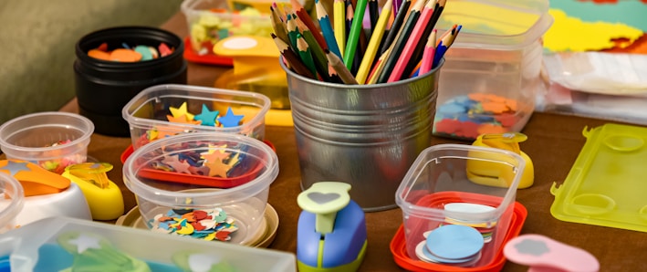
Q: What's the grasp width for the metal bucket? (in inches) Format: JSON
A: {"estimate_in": 4.1}
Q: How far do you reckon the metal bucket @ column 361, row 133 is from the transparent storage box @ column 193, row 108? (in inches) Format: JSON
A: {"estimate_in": 8.5}
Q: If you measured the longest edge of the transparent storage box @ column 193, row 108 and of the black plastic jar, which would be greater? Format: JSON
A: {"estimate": "transparent storage box"}
